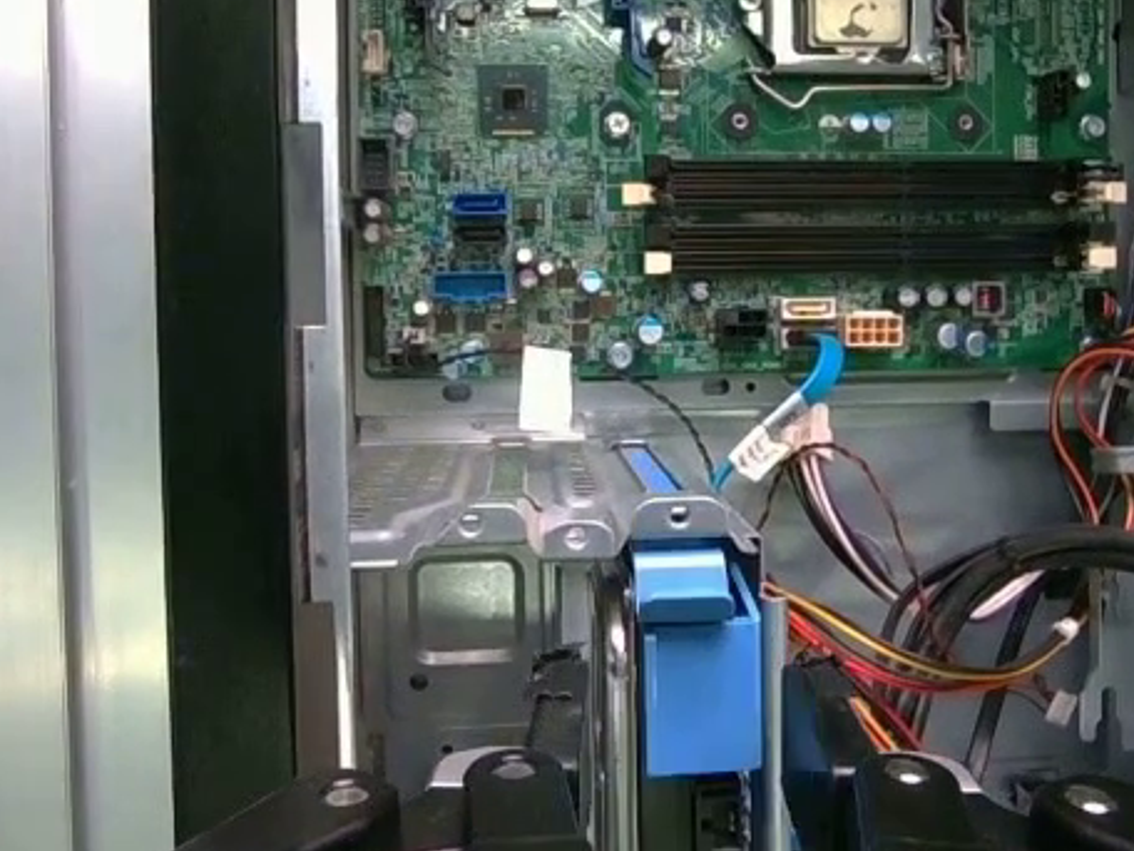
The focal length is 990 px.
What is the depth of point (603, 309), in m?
0.309
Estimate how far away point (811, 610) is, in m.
0.271
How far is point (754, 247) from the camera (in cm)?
31.0
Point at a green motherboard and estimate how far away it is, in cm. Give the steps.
Location: (729, 13)
Opposite edges: (358, 49), (1109, 37)
Apparent span = √((1109 - 358)² + (49 - 37)²) = 751 px
Actual span ≈ 24.4 cm
Distance from the camera = focal length × actual span / apparent span = 990 × 24.4 / 751 = 32.2 cm
